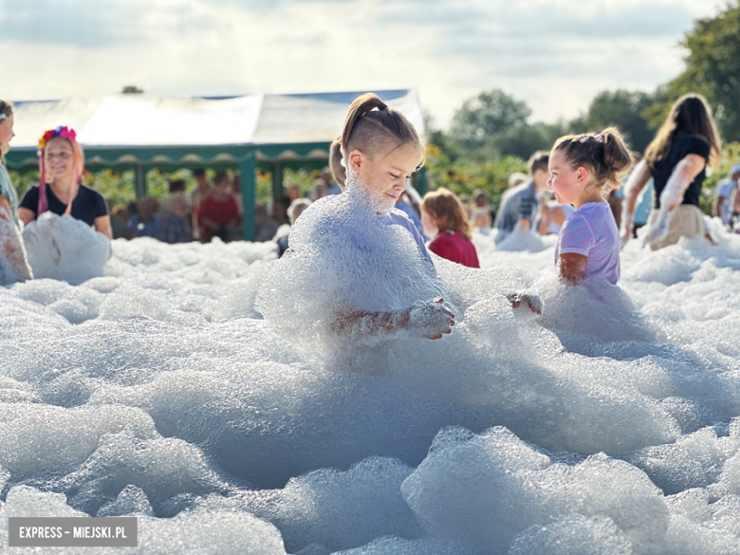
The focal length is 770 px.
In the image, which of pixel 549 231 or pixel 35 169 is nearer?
pixel 549 231

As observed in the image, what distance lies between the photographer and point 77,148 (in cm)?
541

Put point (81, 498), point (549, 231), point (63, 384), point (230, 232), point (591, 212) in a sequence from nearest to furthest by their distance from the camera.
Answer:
point (81, 498), point (63, 384), point (591, 212), point (549, 231), point (230, 232)

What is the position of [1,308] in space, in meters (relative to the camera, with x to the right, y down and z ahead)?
(-1.82, 0.15, 3.78)

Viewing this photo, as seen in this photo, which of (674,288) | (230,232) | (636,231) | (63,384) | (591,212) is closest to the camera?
(63,384)

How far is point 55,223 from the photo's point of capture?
17.0ft

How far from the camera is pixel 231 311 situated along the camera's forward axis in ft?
12.5

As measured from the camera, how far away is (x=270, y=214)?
40.7ft

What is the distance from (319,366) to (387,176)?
2.20ft

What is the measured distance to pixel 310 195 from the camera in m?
10.2

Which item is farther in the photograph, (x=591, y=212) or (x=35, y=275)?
(x=35, y=275)

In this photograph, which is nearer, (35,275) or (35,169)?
(35,275)

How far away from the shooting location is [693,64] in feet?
132

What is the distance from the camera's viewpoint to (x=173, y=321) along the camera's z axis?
142 inches

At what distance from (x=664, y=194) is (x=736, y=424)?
335 centimetres

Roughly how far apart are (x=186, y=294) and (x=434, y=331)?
2.63 meters

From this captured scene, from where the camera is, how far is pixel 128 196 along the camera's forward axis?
20.6 meters

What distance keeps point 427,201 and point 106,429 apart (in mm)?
2631

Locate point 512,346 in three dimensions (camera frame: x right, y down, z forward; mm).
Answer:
(490, 238, 2629)

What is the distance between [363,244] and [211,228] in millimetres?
9704

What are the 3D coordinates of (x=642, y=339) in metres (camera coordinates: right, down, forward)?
(1.21, 0.27, 3.40)

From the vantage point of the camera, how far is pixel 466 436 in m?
2.25

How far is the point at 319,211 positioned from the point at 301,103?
10607mm
